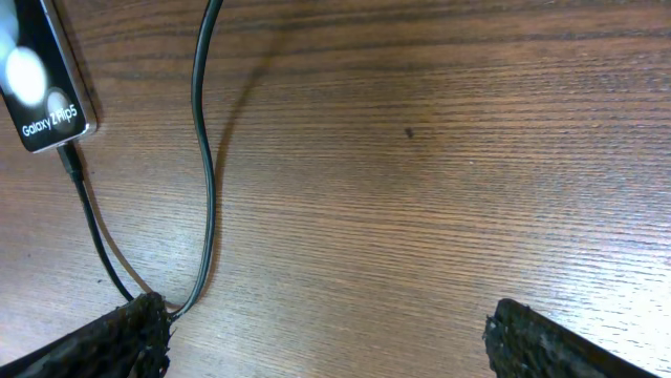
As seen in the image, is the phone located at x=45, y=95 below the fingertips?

No

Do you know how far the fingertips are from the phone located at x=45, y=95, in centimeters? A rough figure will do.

Roughly 23 cm

